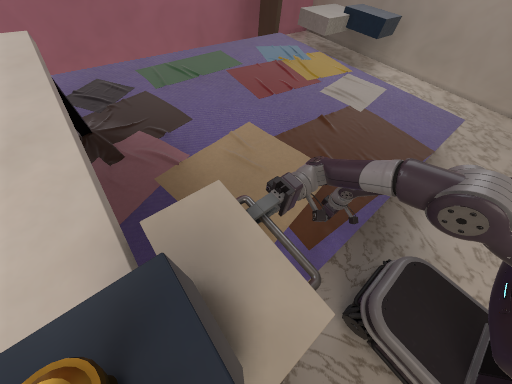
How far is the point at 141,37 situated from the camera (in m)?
2.01

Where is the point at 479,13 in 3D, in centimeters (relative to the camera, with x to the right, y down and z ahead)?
(226.3, -180.7, 191.7)

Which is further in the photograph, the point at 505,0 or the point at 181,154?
the point at 505,0

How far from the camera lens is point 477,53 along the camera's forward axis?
80.45 inches

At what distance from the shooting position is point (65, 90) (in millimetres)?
1289

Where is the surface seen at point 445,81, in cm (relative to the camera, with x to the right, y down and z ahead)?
(232.6, -135.7, 232.5)

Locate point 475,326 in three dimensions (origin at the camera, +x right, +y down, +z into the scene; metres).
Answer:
(0.789, 0.483, 0.681)

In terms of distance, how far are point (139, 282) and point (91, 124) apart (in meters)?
1.33

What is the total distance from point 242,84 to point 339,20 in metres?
1.78

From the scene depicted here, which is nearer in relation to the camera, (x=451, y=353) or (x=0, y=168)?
(x=0, y=168)

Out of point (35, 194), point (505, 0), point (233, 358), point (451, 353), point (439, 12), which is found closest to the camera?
point (233, 358)

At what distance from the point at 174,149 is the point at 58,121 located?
61.8cm

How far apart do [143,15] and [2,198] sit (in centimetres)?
249.4

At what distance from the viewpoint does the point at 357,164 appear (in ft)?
1.28

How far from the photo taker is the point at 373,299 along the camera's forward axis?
717mm

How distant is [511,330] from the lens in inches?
14.53

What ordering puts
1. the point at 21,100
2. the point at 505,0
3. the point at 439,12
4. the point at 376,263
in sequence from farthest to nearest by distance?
the point at 439,12
the point at 505,0
the point at 376,263
the point at 21,100

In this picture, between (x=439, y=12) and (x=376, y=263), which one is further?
(x=439, y=12)

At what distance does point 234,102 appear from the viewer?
4.485ft

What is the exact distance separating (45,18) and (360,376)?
10.352 feet

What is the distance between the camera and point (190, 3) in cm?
207.5

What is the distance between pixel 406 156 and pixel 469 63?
212.2 centimetres

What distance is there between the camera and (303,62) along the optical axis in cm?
187.0
